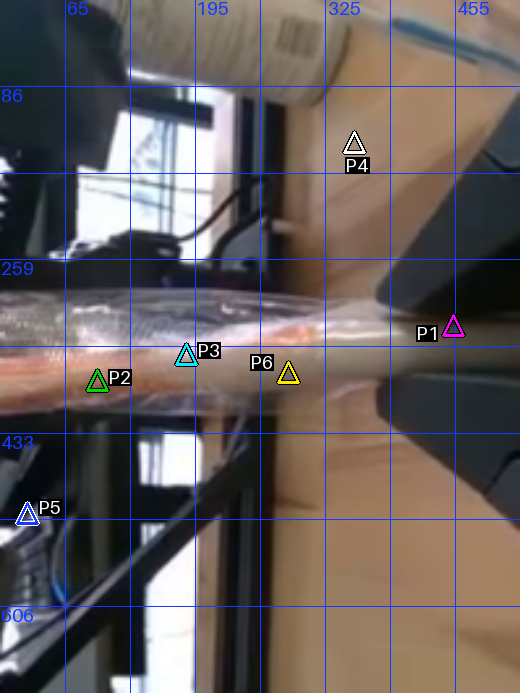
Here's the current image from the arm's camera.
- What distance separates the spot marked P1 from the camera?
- 9.5 cm.
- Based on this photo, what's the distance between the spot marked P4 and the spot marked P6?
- 53.8 cm.
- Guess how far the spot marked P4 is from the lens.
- 61.4 cm.
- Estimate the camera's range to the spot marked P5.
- 113.8 cm.
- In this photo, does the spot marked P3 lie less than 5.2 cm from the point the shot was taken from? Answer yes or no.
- No.
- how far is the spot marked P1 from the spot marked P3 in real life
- 3.2 cm.
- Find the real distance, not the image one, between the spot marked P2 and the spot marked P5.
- 109.6 cm.
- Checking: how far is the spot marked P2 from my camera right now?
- 10.7 cm.
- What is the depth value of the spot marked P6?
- 9.9 cm.
